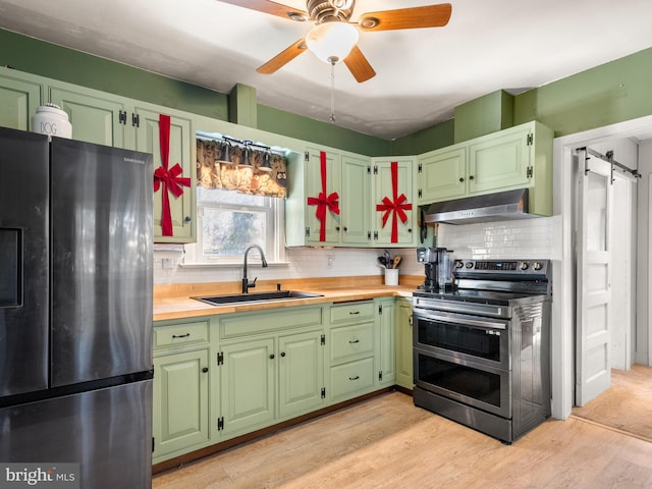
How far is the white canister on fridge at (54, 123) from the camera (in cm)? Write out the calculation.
Opposite edges: (31, 124), (72, 124)
Physical size ≈ 17.9 cm
Size in pixels = 72 − 31 = 41 px
Focal length ≈ 370 px
Depth = focal length × physical size ÷ size in pixels = 370 × 17.9 ÷ 41 = 161.5 cm
